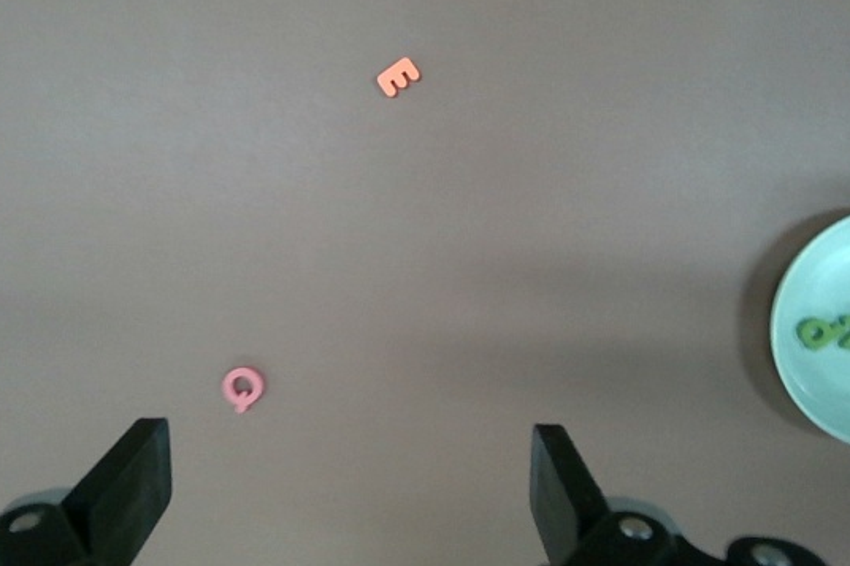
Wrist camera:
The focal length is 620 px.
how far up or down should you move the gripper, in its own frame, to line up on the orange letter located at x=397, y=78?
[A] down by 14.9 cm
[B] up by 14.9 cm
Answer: B
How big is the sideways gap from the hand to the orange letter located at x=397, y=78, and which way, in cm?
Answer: right by 1.5 cm
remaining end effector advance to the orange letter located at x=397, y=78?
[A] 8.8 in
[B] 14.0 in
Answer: B
